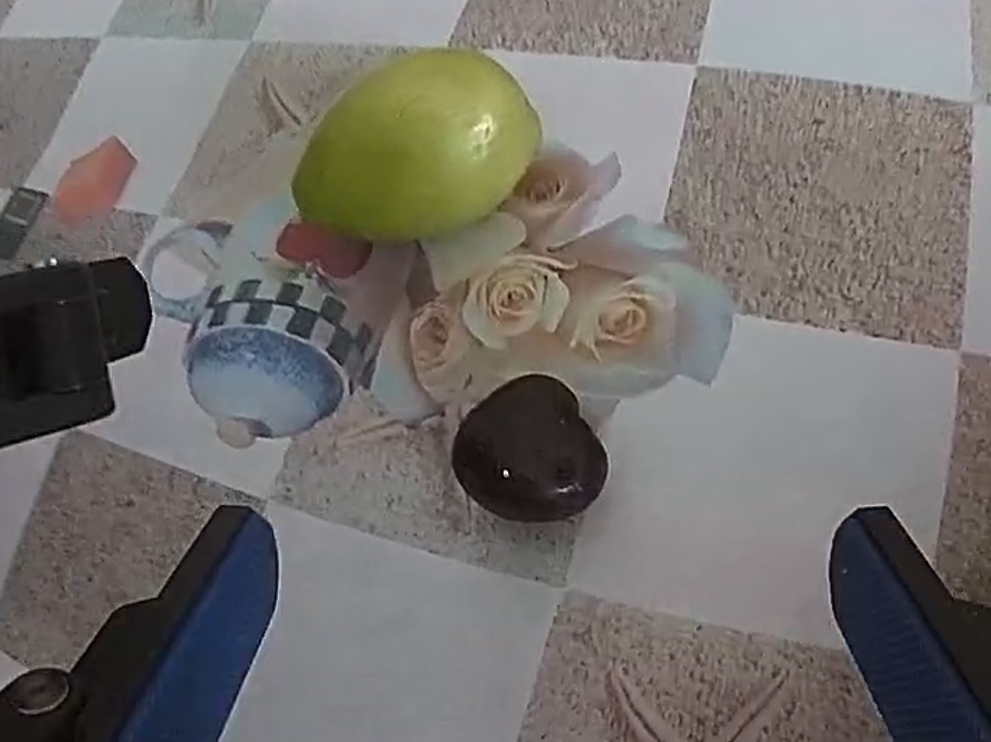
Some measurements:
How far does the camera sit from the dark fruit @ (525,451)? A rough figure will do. That's 0.15 m.
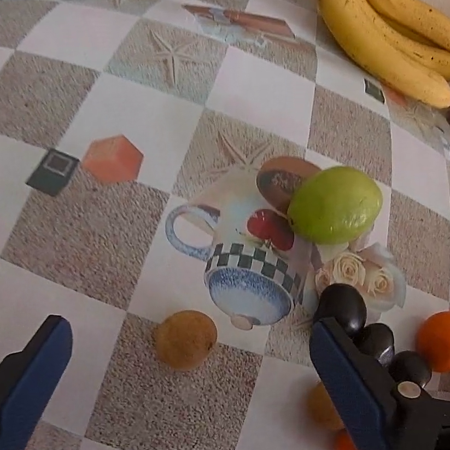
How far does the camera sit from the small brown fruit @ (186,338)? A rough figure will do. That's 0.13 m.
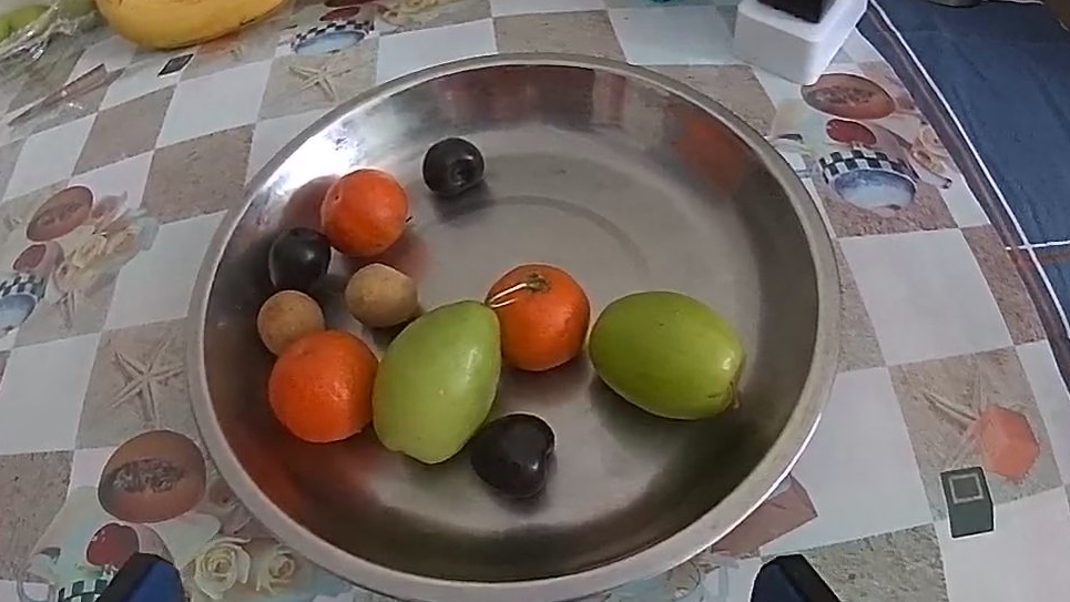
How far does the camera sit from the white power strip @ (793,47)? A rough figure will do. That's 0.29 m.
